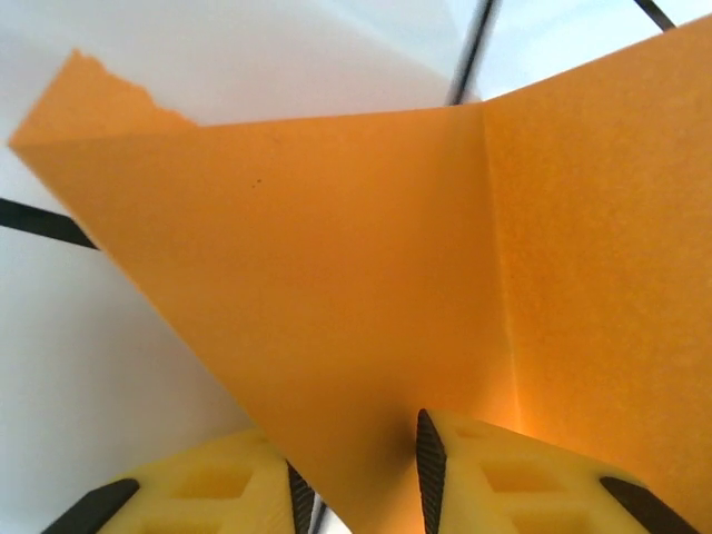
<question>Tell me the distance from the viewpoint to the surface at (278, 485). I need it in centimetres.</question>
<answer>6.5 centimetres</answer>
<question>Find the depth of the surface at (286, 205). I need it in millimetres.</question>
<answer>78 millimetres</answer>
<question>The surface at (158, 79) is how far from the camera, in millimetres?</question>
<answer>71 millimetres</answer>
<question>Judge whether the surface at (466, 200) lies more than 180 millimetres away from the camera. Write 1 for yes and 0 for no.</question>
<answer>0</answer>
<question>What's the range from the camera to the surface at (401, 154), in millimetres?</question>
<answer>91 millimetres</answer>
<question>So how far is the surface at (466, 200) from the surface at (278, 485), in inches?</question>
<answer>2.8 inches</answer>
